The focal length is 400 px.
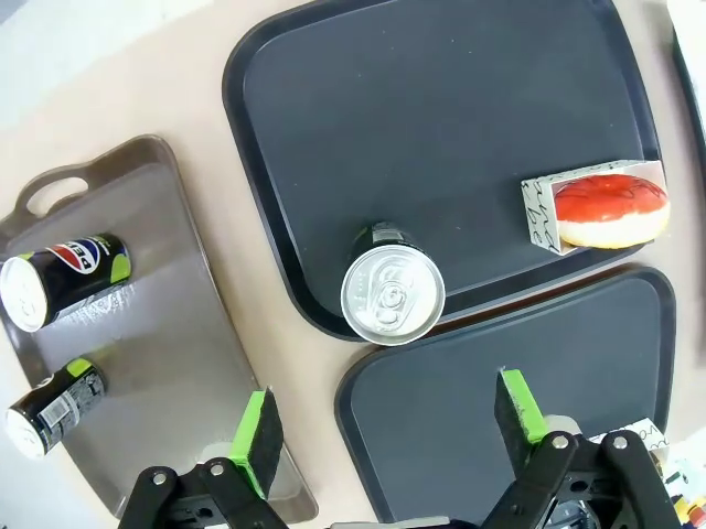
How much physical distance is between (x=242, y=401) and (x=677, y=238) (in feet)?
1.453

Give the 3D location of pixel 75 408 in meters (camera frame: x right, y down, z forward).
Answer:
(-0.251, 0.126, 0.286)

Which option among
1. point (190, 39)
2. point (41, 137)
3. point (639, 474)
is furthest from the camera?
point (41, 137)

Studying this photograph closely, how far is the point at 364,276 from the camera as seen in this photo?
0.191 m

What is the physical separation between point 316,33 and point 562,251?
9.45 inches

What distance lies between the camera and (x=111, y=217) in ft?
0.999

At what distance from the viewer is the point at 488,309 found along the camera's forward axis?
0.316m

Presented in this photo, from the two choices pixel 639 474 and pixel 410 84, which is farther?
pixel 410 84

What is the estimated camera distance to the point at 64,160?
297 millimetres

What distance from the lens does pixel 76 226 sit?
1.008 ft

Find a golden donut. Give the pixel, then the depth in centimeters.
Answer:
(609,211), 21.0 centimeters

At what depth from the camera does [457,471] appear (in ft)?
1.170

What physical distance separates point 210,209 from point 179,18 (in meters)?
0.171

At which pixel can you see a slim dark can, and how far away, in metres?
(392, 292), 0.193 metres

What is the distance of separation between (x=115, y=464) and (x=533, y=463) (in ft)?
1.553

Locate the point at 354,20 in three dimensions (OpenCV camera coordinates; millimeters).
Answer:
(2, -190, 264)

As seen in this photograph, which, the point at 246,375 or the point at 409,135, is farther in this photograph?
the point at 246,375

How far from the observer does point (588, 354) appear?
12.69 inches

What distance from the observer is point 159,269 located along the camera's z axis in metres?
0.314
